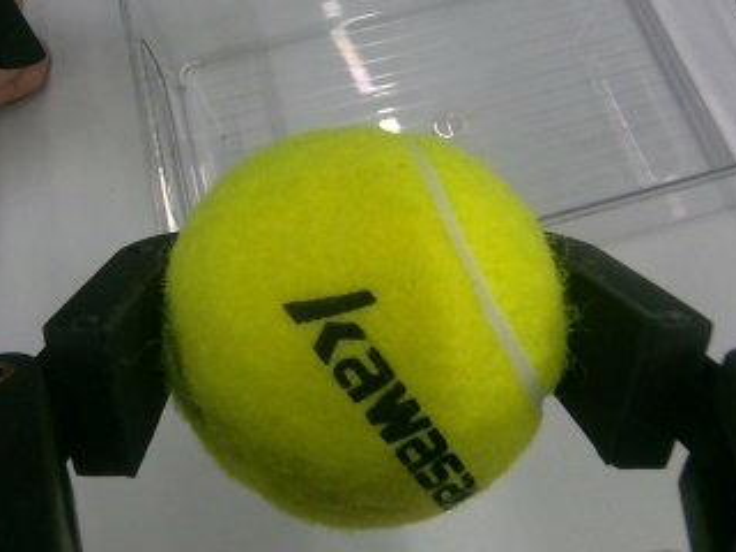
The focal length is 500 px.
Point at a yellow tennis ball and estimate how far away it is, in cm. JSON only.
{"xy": [366, 327], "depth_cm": 6.2}
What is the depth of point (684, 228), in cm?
23.2
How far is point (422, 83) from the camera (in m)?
0.261
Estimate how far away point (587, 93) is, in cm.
25.4
